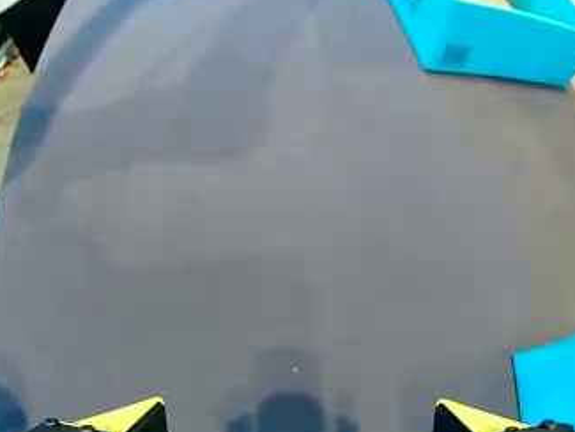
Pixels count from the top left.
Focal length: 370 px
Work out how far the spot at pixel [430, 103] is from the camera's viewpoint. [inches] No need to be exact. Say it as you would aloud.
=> nineteen inches
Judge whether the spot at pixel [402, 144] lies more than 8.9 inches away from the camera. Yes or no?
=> yes
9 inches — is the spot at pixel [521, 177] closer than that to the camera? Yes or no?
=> no
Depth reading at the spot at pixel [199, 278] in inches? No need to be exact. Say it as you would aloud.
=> fifteen inches
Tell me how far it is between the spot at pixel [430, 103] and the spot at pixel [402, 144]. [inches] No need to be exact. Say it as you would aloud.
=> four inches
